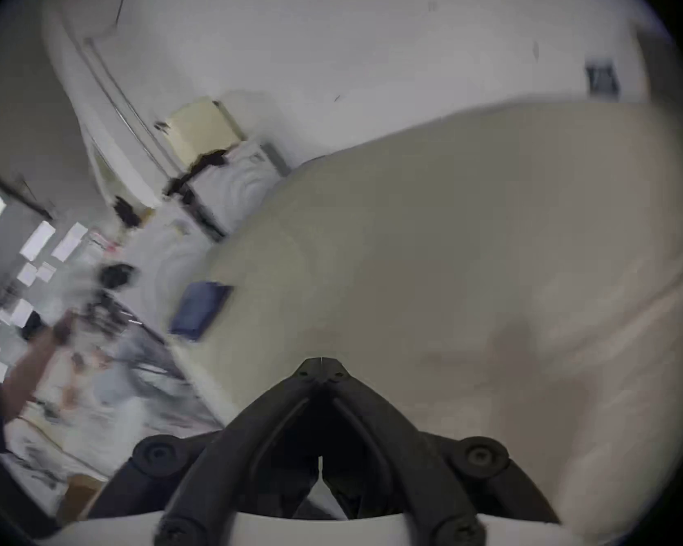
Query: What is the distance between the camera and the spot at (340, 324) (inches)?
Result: The camera is 13.0 inches from the spot at (340, 324).
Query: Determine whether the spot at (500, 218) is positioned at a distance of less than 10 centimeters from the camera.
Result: no
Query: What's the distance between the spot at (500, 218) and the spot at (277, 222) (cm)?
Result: Best guess: 65.1 centimeters.
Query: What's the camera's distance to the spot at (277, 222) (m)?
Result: About 0.750 meters from the camera.
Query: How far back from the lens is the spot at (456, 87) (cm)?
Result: Looks like 68.7 centimeters.
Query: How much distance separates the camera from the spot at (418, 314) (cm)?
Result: About 28.2 centimeters.
